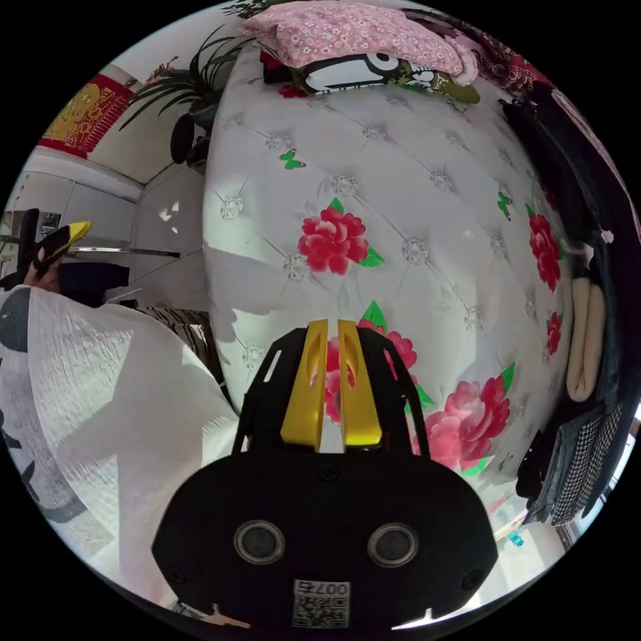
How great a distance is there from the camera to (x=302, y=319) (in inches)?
7.31

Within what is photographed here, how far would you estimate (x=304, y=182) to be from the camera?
0.17 meters

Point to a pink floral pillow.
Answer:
(354, 33)

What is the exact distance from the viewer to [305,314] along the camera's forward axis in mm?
185

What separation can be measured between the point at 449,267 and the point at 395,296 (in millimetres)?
75

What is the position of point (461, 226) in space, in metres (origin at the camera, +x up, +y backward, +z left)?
(0.117, -0.165, -0.165)

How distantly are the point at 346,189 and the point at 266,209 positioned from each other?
90mm

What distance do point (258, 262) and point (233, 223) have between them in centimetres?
6.0

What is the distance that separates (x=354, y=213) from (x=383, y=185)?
52mm

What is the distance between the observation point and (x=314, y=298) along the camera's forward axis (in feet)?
0.60

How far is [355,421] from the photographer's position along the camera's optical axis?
0.06 metres

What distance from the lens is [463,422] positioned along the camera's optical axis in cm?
19.2

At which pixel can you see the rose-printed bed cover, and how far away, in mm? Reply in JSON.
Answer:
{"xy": [400, 200], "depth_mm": 167}

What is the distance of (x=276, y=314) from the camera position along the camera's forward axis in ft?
0.61

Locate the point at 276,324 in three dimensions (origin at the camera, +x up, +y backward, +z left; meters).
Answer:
(0.001, -0.188, 0.047)

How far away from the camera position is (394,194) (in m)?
0.17
